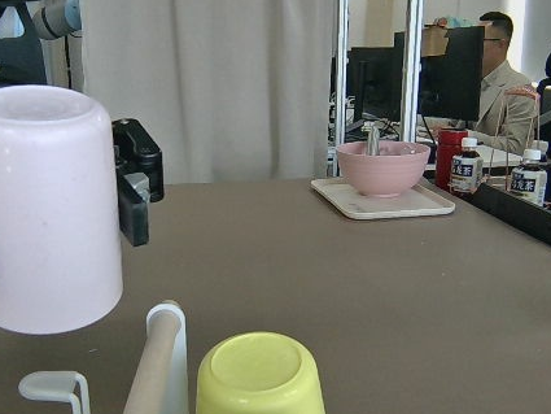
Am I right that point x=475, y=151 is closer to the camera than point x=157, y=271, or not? Nope.
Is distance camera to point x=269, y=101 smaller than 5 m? Yep.
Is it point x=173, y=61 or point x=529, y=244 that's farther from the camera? point x=173, y=61
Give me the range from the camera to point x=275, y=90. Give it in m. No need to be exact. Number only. 2.0
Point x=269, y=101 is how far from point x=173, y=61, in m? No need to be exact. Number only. 0.3
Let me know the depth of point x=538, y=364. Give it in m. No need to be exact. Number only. 0.6
